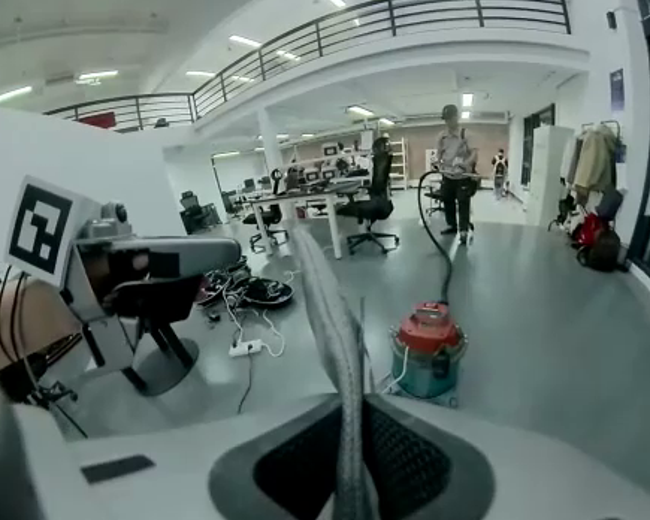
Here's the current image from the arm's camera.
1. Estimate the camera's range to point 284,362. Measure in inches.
51 in from the camera.
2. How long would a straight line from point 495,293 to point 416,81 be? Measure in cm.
Just about 406 cm.
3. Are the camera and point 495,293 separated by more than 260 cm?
nope
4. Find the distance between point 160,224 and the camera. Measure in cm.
The camera is 369 cm from point 160,224.
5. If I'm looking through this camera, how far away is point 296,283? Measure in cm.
Its depth is about 225 cm.
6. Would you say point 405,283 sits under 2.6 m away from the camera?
yep
